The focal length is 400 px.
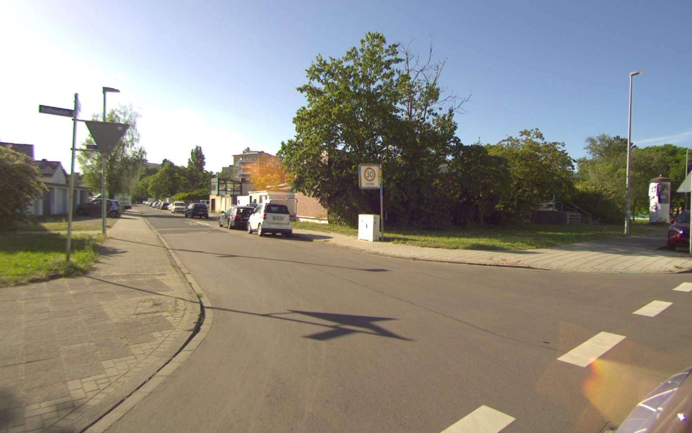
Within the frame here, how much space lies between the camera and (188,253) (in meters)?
11.5

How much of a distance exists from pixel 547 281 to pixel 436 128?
1676 cm

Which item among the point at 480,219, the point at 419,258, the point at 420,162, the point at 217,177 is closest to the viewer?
the point at 419,258

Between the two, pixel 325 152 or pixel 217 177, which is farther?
pixel 217 177

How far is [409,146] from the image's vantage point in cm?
2276

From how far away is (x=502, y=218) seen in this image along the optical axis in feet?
86.6

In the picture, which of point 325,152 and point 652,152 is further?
point 652,152

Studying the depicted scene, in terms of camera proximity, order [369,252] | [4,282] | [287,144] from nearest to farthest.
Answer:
[4,282]
[369,252]
[287,144]

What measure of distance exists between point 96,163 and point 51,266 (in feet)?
149

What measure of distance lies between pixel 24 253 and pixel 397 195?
1465cm

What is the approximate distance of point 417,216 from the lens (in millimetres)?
25432

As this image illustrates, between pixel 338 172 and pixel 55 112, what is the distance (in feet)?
46.1

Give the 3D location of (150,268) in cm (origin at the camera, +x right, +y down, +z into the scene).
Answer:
(-430, 110, 856)

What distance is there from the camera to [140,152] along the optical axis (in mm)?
47007

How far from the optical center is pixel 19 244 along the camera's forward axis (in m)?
10.6

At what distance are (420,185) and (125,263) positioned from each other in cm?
1890

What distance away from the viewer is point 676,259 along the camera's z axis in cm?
1213

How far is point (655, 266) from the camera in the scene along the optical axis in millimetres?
11215

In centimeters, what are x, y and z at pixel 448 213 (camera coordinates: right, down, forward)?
(603, -18, 2351)

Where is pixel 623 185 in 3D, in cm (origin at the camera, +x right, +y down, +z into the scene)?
(2231, -239, 3247)

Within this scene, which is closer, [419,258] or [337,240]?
[419,258]

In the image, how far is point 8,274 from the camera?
6675 millimetres

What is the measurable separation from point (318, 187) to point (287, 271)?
466 inches
